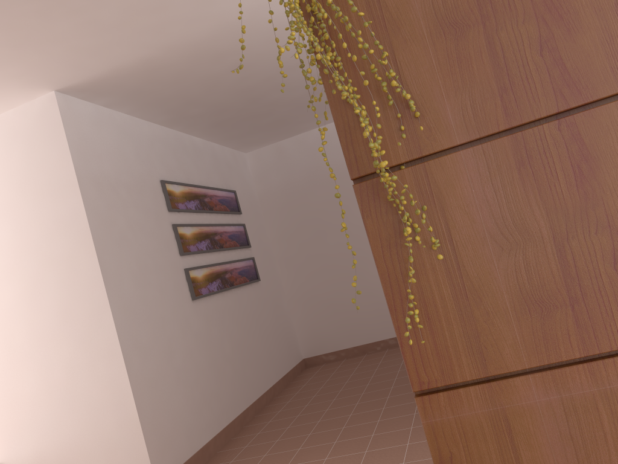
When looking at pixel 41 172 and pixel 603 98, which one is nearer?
pixel 603 98

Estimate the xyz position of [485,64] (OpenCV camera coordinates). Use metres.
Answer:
(0.30, -0.29, 0.92)

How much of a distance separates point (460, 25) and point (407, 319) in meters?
0.51

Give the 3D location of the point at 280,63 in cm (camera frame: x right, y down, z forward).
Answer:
(-5, -32, 100)

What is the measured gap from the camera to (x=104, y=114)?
3.63m

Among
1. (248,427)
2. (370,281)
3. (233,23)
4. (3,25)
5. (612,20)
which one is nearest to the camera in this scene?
(612,20)

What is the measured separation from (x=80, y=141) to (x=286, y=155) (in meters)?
2.91

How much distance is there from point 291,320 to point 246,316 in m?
1.17

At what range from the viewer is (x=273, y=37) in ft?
11.0

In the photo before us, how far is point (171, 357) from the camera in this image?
356cm

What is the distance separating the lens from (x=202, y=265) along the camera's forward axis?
434 cm

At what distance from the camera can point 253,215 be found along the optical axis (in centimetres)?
576

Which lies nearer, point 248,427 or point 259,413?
point 248,427

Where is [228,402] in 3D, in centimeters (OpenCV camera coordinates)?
(-62, 131, 411)

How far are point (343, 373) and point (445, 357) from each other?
4303mm

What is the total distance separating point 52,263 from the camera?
127 inches

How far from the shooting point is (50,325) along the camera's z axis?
324 centimetres

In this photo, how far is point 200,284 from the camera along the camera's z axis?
4203 millimetres

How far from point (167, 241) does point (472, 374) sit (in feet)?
10.8

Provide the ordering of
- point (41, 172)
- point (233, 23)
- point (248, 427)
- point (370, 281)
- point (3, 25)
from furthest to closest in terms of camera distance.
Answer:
point (370, 281), point (248, 427), point (41, 172), point (233, 23), point (3, 25)

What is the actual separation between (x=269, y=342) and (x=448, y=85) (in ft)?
14.7

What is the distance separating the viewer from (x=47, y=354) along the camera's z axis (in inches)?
128

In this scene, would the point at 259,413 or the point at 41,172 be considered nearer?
the point at 41,172
